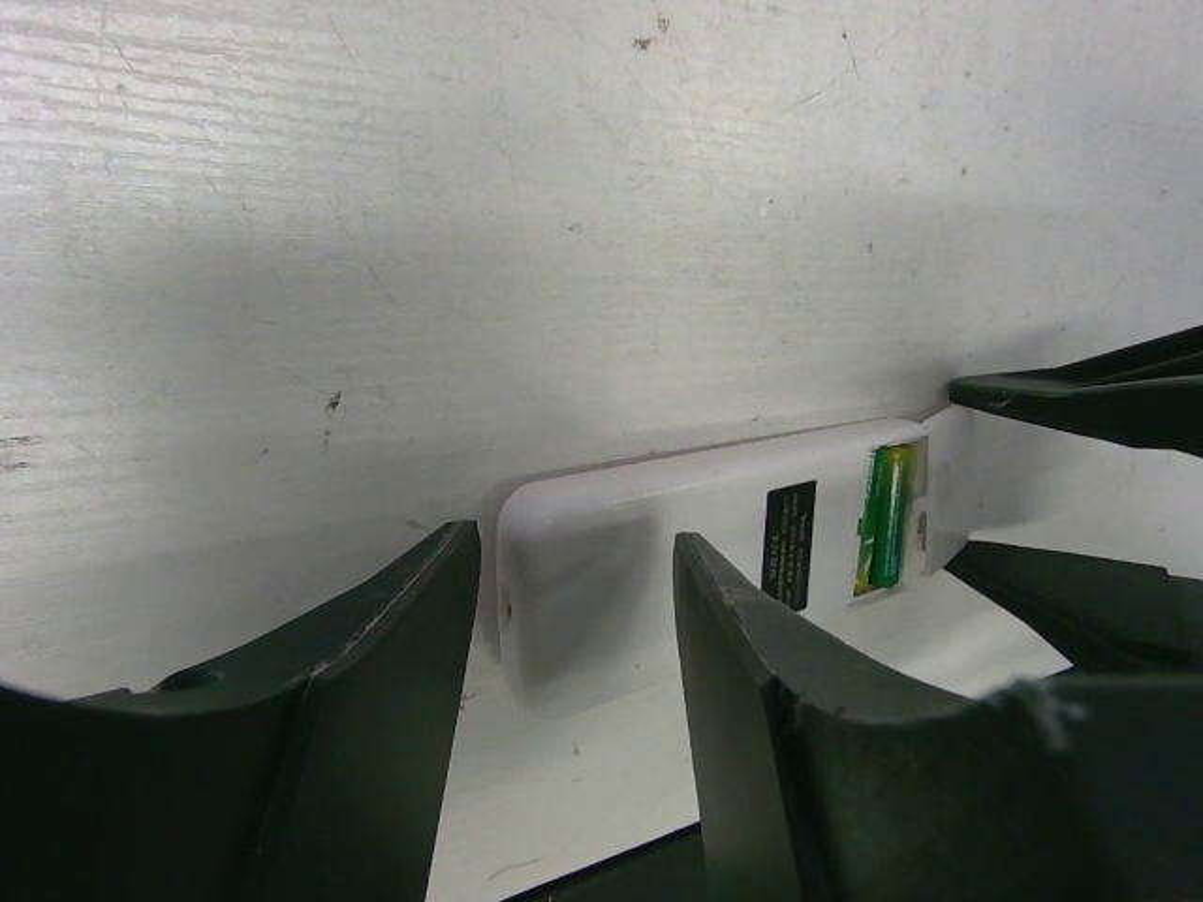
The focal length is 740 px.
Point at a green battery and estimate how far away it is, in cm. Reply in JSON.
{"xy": [895, 480], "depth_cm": 20.4}
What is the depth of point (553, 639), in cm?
16.5
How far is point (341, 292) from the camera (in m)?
0.139
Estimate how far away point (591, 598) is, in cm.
16.5
